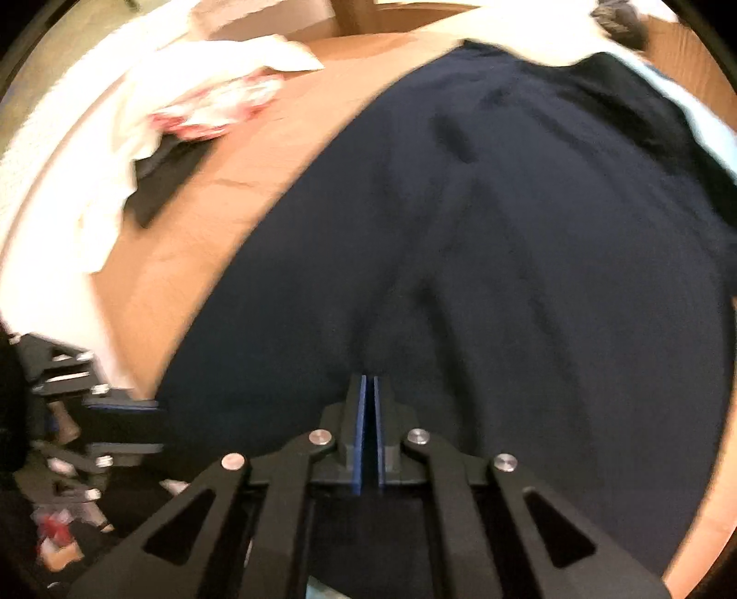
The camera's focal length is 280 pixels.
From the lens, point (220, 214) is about 21.5 cm away.
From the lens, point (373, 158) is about 17.3 cm away.
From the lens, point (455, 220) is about 14.6 cm away.
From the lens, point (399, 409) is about 9.4 cm away.
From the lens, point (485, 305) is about 12.7 cm away.
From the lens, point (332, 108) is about 24.2 cm away.
